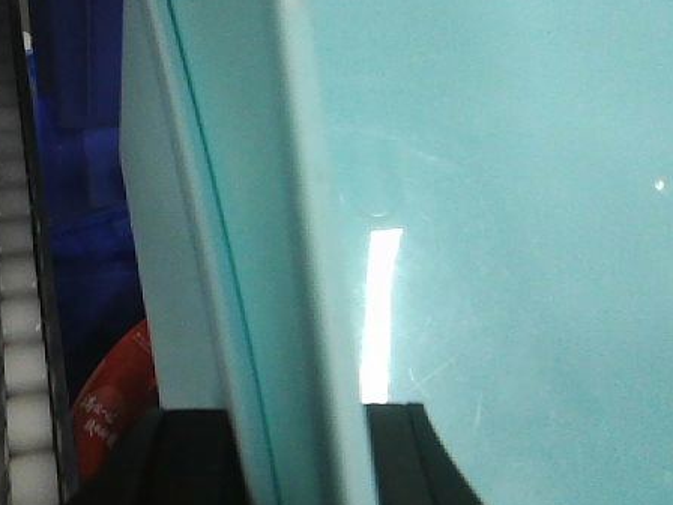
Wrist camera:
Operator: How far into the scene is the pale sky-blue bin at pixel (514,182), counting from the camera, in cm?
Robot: 22.3cm
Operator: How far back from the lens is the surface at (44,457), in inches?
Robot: 14.9in
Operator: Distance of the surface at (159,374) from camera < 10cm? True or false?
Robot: false
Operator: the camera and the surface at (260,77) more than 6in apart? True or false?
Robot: false
